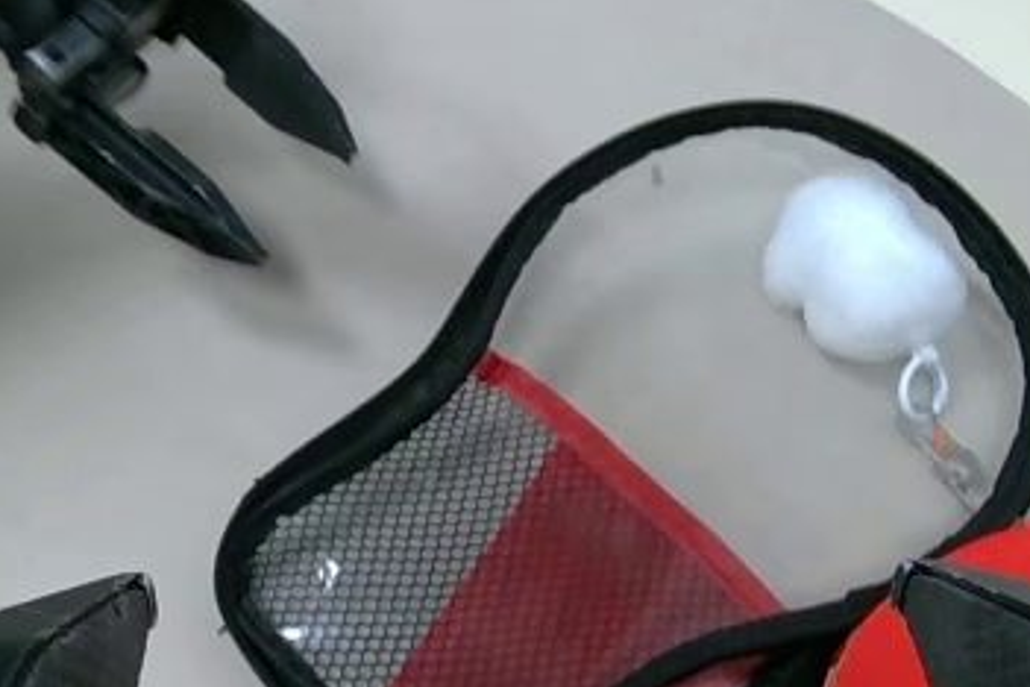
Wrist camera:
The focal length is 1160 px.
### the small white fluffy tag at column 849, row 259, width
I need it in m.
0.06

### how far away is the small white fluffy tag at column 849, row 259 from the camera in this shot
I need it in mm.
361

